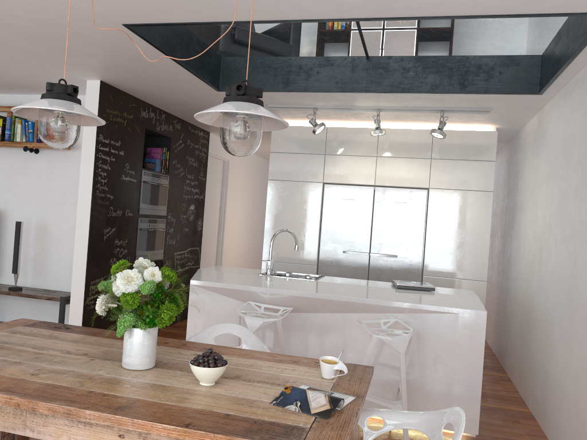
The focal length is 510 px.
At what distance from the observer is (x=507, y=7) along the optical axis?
2525 mm

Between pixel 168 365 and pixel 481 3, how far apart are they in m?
2.24

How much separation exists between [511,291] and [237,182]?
14.7ft

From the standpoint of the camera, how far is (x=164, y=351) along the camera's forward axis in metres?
2.32

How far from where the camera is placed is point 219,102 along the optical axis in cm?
509

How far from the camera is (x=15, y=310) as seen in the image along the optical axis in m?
5.35

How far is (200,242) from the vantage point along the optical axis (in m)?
6.88

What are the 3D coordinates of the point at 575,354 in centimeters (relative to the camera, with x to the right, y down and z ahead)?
(170, 81, 306)

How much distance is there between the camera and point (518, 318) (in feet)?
15.6

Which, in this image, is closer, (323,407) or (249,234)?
(323,407)

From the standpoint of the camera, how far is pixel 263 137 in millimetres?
7056

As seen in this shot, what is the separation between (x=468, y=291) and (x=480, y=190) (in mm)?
1458

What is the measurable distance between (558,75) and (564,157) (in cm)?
57

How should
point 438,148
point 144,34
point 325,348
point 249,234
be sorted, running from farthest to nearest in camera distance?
point 249,234
point 438,148
point 325,348
point 144,34

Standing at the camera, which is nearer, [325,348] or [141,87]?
[325,348]

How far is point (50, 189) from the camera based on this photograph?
5.28 metres

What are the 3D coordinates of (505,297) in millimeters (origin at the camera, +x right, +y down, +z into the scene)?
(2296, 840, 5497)

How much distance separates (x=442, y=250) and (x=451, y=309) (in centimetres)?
194

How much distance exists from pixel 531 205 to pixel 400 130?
153 cm

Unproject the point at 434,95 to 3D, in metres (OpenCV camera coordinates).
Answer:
(1.17, -1.04, 4.24)

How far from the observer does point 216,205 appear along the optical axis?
7.59 meters

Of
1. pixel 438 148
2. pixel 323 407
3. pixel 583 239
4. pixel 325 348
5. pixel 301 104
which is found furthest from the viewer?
pixel 438 148
